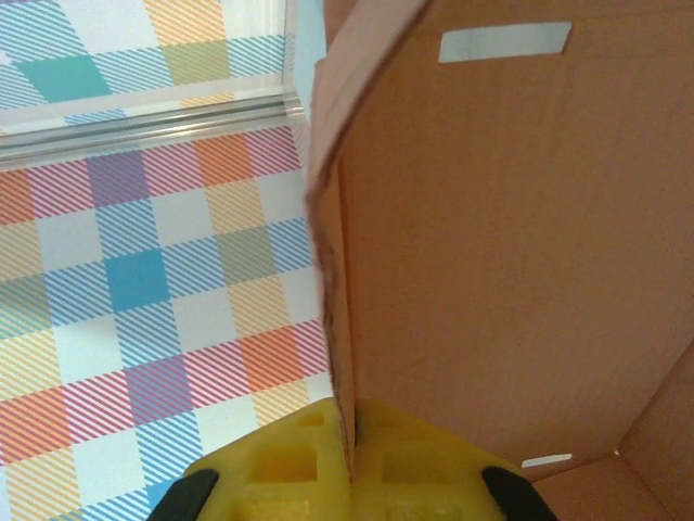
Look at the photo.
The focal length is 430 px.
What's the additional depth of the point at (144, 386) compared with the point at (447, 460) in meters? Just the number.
0.58
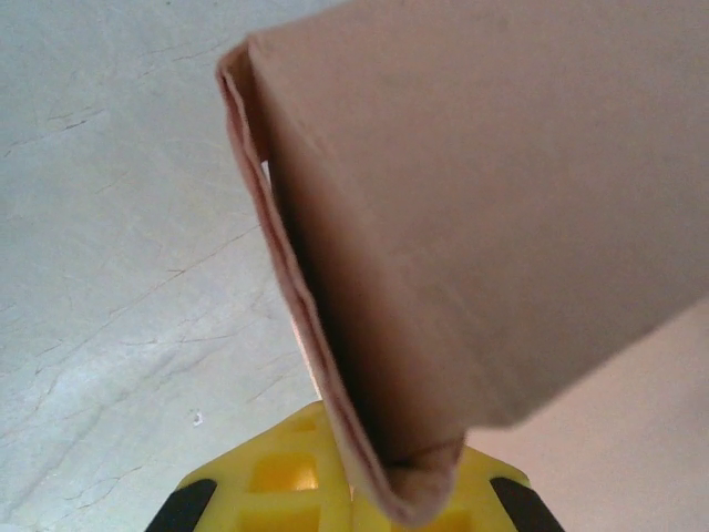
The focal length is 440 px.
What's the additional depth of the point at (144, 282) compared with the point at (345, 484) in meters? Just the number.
0.15
